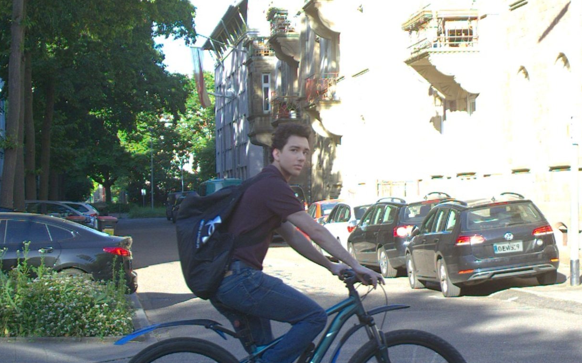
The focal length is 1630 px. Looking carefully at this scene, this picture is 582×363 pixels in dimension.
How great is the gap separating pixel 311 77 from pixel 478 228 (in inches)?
1805

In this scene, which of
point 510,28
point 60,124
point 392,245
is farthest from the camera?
point 60,124

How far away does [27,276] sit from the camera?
19168 mm

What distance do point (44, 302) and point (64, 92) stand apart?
5524 centimetres

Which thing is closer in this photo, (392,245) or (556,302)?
(556,302)

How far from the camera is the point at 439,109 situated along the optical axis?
43321 millimetres

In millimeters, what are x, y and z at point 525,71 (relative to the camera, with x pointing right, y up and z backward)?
(4952, 2322, -34426)

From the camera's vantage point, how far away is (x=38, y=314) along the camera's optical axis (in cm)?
1823

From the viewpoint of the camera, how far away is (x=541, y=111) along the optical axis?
34.1 metres

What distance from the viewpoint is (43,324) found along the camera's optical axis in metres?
18.2

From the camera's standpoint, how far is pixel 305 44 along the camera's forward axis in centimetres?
6740

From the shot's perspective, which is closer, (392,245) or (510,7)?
(392,245)

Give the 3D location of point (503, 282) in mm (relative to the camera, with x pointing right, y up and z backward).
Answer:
(3471, -1642, -26537)

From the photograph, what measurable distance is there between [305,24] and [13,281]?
52.1 m

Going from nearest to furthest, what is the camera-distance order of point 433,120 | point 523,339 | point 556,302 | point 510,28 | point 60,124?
1. point 523,339
2. point 556,302
3. point 510,28
4. point 433,120
5. point 60,124

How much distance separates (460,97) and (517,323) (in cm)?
1966

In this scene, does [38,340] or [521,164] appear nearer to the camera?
[38,340]

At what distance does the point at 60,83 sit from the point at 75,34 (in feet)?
53.5

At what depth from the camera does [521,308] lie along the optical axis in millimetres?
22437

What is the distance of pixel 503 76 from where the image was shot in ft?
116

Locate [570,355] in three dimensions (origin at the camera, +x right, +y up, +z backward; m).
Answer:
(2.47, -1.53, -14.36)

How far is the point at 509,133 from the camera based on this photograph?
116ft

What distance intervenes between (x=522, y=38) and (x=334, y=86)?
99.3ft
